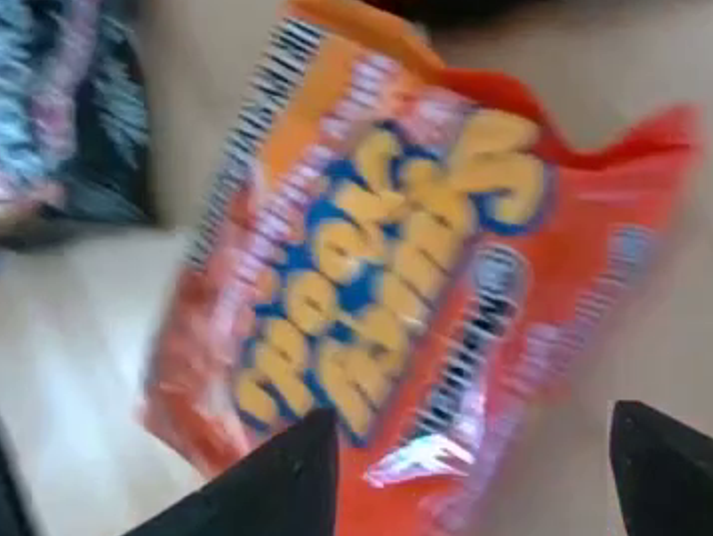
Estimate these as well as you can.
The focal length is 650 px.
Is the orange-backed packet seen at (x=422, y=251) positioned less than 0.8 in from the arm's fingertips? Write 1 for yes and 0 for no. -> 0
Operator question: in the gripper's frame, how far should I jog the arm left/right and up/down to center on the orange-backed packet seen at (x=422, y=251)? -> 0.3 in left, 0.9 in up
